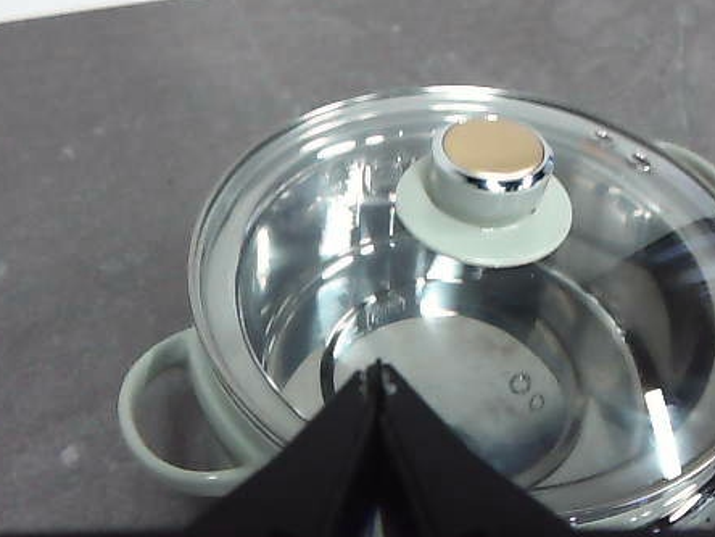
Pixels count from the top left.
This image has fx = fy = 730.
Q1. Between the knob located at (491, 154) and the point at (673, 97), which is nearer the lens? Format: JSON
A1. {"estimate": "knob located at (491, 154)"}

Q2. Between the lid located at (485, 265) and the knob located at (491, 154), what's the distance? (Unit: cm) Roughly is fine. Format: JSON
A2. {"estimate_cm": 4}

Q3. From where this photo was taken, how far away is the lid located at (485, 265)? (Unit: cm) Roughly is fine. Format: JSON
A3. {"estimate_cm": 27}

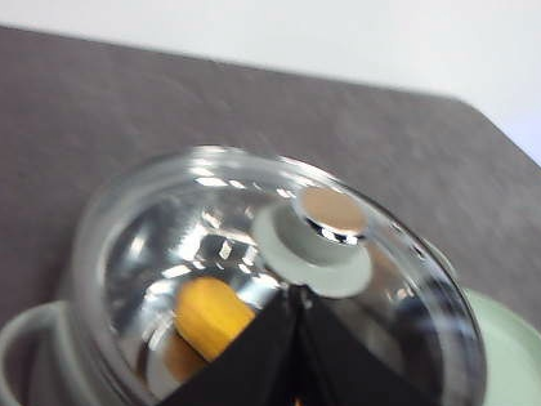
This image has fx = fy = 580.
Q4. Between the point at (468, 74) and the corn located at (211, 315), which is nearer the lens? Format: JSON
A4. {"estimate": "corn located at (211, 315)"}

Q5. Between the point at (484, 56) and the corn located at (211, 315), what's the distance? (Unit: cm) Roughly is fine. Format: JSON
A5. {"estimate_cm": 86}

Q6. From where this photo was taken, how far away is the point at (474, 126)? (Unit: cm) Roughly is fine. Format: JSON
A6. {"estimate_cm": 101}

